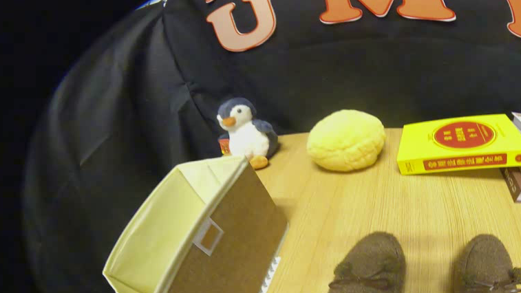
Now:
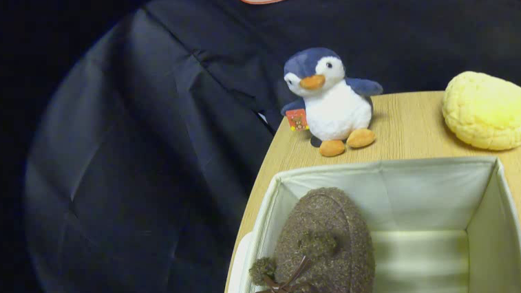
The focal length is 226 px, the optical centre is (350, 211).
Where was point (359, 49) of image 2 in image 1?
[291, 97]
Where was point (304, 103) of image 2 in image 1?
[228, 135]
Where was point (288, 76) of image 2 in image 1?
[217, 116]
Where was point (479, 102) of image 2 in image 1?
[319, 132]
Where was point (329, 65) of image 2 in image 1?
[239, 111]
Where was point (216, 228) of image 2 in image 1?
hidden
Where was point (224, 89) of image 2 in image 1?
[202, 116]
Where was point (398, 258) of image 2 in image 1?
hidden
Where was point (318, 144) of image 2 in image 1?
hidden
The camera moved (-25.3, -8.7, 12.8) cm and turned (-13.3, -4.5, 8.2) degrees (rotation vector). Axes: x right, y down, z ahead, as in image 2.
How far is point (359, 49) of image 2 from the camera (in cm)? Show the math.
Same point in image 1: (291, 97)
Lens distortion: too large to triangulate
Estimated depth: about 43.4 cm
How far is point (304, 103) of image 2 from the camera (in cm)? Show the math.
Same point in image 1: (228, 135)
Lens distortion: too large to triangulate
Estimated depth: about 36.1 cm
